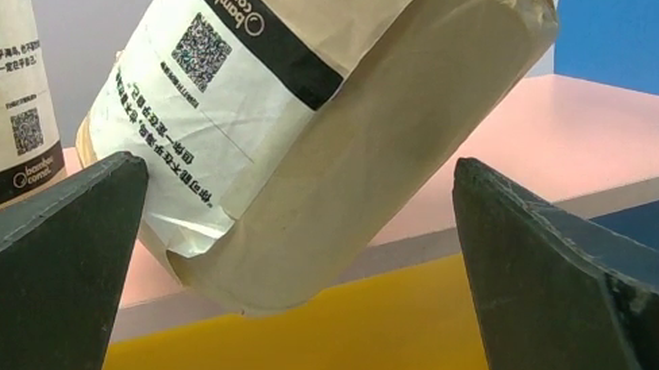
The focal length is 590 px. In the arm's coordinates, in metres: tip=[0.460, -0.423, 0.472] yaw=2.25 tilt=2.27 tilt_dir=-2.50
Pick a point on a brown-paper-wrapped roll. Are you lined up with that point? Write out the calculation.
Brown-paper-wrapped roll: pixel (349, 24)
Spot straight below the gripper: (301, 276)
Error right in the image ≈ 0.014 m
Error up in the image ≈ -0.021 m, after correcting for the viewing angle (in raw pixels, the point is above the landing spot)
Image right, in the arm's axes = (cos(yaw), sin(yaw)) = (cos(2.25), sin(2.25)) = (-0.628, 0.778)
Image up, in the arm's axes = (-sin(yaw), cos(yaw)) = (-0.778, -0.628)
Move = error right · image right + error up · image up = 0.014 · (-0.628, 0.778) + (-0.021) · (-0.778, -0.628) = (0.008, 0.024) m
New position = tip + move = (0.460, -0.423) + (0.008, 0.024) = (0.468, -0.399) m
Distance to move = √(0.008² + 0.024²) = 0.025 m
Lined up (within 0.02 m)? 0.025 ≥ 0.02, so no
